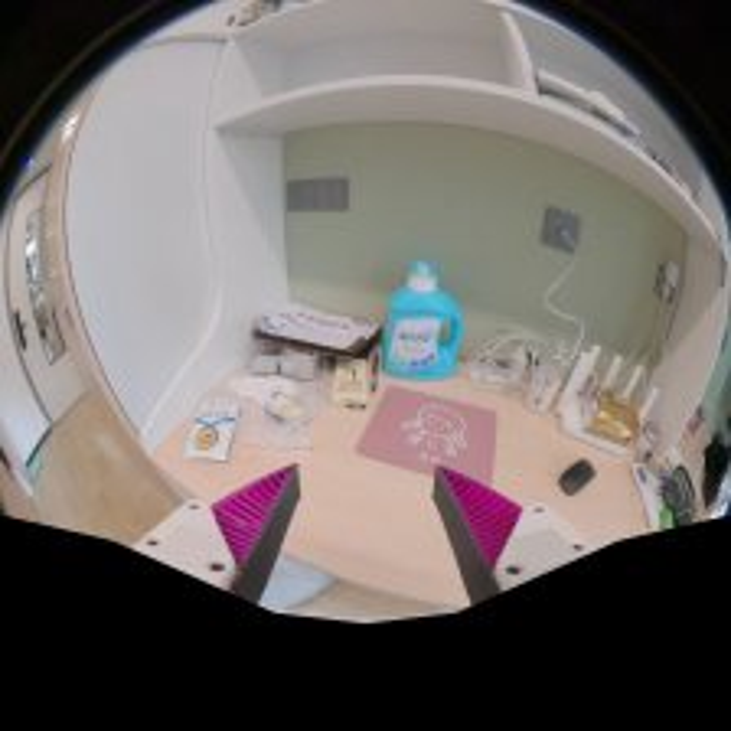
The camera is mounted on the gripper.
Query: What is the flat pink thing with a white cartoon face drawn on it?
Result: A mouse pad
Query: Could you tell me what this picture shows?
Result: A two-fingered gripper is held over a light wooden desk with assorted household items on it, beneath white shelves and against a green wall.
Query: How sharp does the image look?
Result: Rather soft and low-resolution
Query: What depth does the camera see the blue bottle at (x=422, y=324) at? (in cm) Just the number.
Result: 59.6
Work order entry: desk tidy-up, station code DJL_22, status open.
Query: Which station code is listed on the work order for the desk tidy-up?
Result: The station code listed is DJL_22.
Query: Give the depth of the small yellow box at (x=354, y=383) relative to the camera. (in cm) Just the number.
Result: 62.1
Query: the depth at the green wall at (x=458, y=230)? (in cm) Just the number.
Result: 57.0
